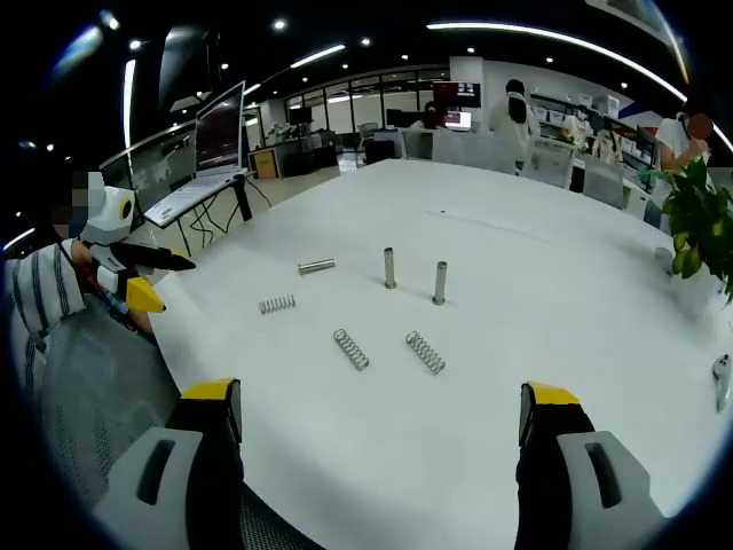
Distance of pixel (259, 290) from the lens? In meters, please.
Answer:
0.340m
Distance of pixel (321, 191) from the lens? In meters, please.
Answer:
0.692m
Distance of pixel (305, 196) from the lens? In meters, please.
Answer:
0.669m
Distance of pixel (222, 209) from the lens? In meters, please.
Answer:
2.715m
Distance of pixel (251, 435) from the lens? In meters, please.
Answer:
0.172m
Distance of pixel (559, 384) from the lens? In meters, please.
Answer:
0.195m
